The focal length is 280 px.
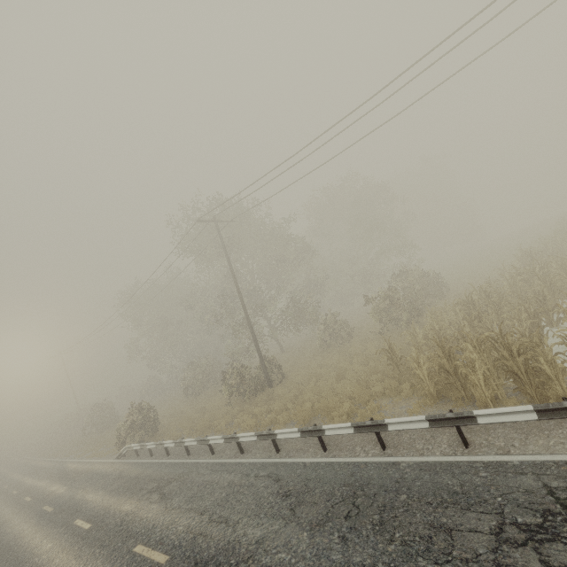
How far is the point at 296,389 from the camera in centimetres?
1489

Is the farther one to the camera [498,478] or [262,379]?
[262,379]

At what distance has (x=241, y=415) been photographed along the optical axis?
1471 centimetres

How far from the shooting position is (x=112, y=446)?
23.0 metres

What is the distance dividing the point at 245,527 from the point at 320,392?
740cm

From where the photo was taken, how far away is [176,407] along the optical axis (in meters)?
26.0

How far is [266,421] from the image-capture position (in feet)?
42.3

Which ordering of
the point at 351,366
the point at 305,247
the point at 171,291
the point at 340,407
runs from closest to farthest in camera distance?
the point at 340,407
the point at 351,366
the point at 305,247
the point at 171,291

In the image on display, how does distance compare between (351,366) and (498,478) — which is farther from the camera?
(351,366)

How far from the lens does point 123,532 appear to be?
8.84 metres

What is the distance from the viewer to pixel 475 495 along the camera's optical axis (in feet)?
16.4

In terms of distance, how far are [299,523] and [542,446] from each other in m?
5.18

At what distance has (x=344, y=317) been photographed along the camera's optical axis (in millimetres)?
34969

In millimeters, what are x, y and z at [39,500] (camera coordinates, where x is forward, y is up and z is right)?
(16094, -12347, -13856)

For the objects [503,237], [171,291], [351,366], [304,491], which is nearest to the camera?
[304,491]

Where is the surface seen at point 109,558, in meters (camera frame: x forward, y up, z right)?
(7.82, -7.58, -4.80)

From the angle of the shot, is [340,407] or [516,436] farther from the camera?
[340,407]

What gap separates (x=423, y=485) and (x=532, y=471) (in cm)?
187

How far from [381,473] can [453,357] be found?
3767 mm
